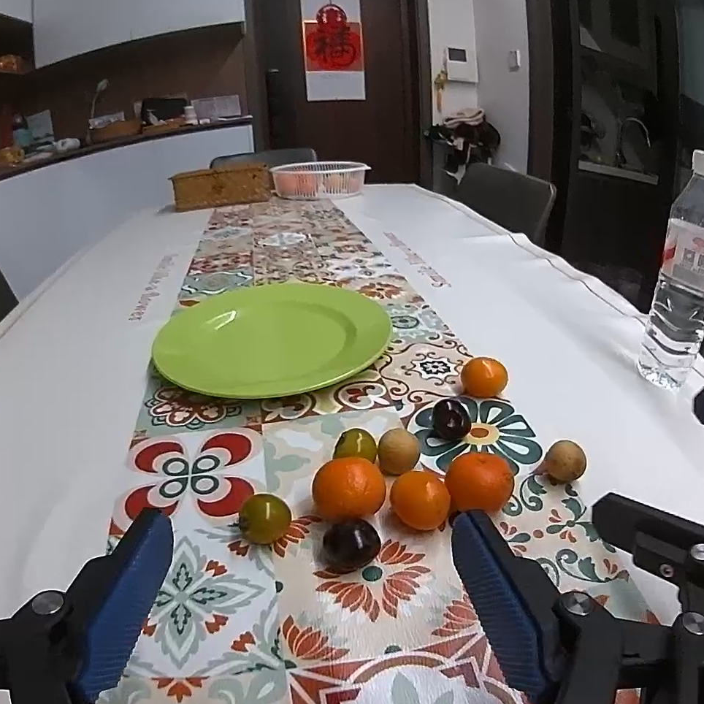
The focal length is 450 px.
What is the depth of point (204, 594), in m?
0.209
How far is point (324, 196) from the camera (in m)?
1.062
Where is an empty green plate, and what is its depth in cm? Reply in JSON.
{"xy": [271, 338], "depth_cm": 41.9}
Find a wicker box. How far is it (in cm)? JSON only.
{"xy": [220, 186], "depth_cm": 104.7}
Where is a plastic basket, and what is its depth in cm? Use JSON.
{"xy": [318, 179], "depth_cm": 103.0}
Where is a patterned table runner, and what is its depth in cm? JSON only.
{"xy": [200, 630], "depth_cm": 19.1}
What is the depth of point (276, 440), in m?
0.307
